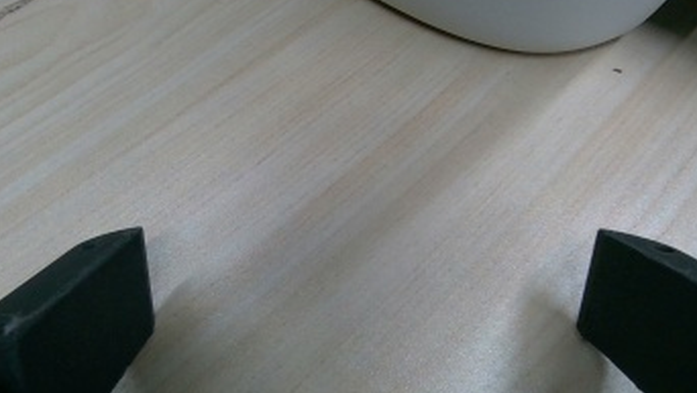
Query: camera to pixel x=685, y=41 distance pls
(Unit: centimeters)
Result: About 14.4 cm
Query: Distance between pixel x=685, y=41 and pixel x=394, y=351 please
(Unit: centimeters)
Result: About 13.5 cm
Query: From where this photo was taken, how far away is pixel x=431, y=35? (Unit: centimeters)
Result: About 14.1 cm
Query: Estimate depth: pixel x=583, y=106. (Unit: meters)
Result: About 0.130 m
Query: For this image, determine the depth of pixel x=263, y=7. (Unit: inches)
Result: About 5.7 in
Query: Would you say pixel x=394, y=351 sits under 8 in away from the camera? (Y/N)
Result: Y
